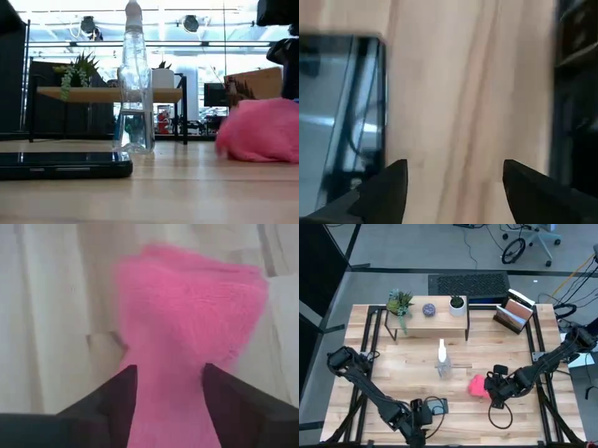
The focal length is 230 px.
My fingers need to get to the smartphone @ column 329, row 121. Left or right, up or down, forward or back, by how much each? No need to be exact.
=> 91 millimetres left, 3 millimetres up and 66 millimetres forward, gripper frame.
